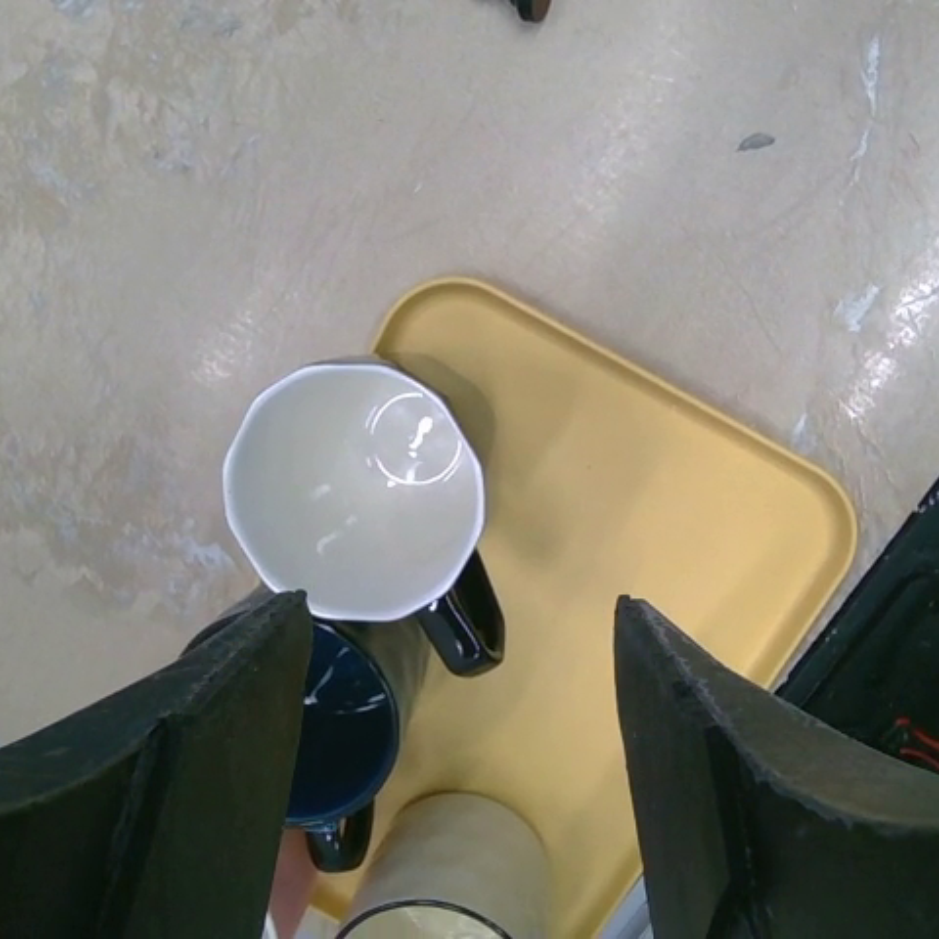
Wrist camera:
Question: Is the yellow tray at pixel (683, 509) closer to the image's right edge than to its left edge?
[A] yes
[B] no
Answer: A

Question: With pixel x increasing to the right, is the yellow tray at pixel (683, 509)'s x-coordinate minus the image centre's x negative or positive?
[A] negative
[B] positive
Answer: B

